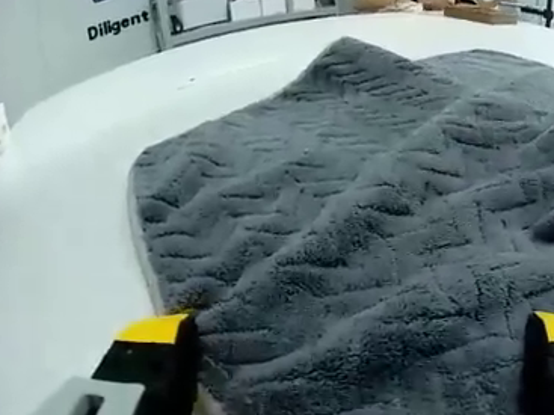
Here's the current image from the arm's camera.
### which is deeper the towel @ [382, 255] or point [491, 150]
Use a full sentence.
Ranking the towel @ [382, 255] and point [491, 150] by depth, the farther comes out as point [491, 150].

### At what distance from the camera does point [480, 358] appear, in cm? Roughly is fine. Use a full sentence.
The depth of point [480, 358] is 9 cm.

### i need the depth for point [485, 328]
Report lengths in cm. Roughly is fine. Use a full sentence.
Relative to the camera, point [485, 328] sits at a depth of 10 cm.

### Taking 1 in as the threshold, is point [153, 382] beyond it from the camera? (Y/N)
Y

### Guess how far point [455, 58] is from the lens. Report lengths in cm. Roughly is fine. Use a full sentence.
Point [455, 58] lies at roughly 41 cm from the camera.

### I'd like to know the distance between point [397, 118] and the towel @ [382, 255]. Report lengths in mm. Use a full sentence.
The distance of point [397, 118] from the towel @ [382, 255] is about 143 mm.

